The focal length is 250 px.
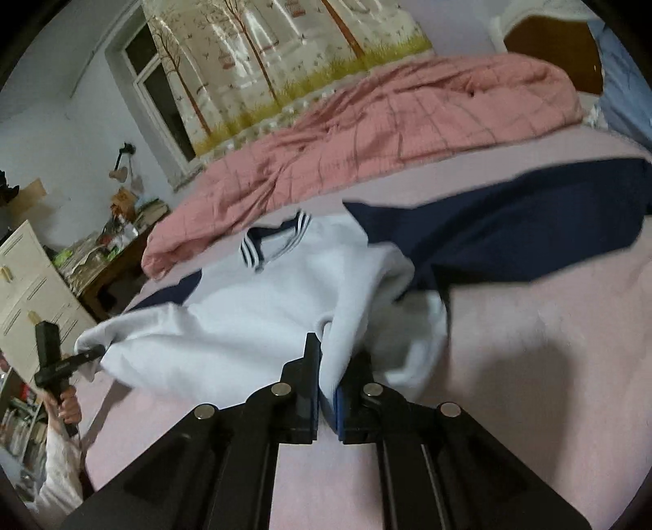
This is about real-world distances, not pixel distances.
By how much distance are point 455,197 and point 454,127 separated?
0.983ft

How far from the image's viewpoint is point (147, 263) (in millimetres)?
806

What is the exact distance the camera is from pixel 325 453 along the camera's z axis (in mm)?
125

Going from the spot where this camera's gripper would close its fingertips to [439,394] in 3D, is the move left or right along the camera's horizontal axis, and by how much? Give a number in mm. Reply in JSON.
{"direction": "right", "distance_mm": 71}

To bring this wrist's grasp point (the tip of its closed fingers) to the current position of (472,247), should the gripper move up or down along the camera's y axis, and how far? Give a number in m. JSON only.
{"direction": "up", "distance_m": 0.062}

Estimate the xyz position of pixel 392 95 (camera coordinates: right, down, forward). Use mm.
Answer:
(171, -457, 499)

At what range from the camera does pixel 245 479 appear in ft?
0.14

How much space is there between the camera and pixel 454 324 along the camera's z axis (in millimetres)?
170

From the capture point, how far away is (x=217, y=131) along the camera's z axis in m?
1.04

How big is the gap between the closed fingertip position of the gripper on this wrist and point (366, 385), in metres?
0.05

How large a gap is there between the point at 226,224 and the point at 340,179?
1.288ft

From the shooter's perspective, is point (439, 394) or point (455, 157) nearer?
point (439, 394)

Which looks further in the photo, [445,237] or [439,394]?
[445,237]

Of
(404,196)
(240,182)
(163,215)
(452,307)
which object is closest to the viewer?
(452,307)

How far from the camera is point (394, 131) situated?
49.8cm

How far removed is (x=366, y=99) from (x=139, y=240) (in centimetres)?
153.2

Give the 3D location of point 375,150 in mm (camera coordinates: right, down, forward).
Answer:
(118, -292, 525)

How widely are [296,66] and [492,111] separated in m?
0.90

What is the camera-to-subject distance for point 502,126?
1.212 ft

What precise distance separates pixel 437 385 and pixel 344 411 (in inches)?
3.96

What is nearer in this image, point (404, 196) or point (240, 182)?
point (404, 196)

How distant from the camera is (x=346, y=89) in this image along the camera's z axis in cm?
63.5

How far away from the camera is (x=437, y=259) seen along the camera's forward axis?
0.22 meters

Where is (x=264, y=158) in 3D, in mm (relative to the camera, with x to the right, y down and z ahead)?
(-202, -390, 754)

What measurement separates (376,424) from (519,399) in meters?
0.11

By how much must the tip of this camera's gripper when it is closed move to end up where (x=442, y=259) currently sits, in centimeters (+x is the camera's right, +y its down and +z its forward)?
(10.6, -5.1, 8.3)

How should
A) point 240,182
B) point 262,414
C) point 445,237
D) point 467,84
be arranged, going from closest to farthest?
point 262,414, point 445,237, point 467,84, point 240,182
